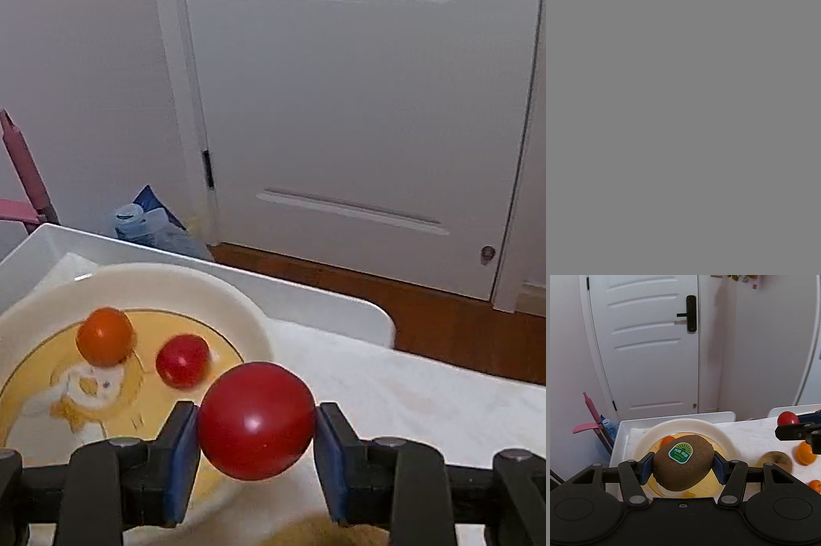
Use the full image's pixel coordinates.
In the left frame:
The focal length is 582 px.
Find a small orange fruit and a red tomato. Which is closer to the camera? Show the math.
Small orange fruit: at (106, 335), depth ≈ 34.2 cm
Red tomato: at (258, 421), depth ≈ 13.0 cm
Compare the depths: 13.0 < 34.2
Closer to the camera: red tomato
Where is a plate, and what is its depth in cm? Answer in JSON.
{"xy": [245, 330], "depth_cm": 35.0}
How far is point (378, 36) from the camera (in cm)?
107.6
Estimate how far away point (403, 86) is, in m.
1.125
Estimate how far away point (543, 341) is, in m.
1.286
